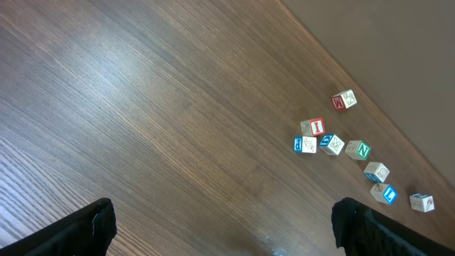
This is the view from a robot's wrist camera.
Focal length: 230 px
fingertips → the top cube @ x=343, y=99 (centimeters) = 44
forward end effector travel left to the green-faced cube @ x=357, y=150 (centimeters) = 32
hand lateral shift for the green-faced cube @ x=357, y=150 (centimeters) = 26 right
